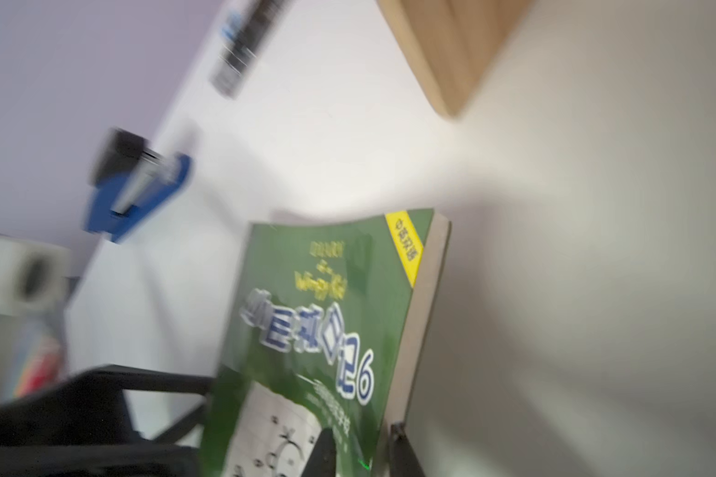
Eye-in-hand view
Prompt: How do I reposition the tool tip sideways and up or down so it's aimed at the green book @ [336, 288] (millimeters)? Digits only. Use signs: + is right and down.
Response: -12, -13

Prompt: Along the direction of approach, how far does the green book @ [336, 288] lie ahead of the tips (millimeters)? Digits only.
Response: 69

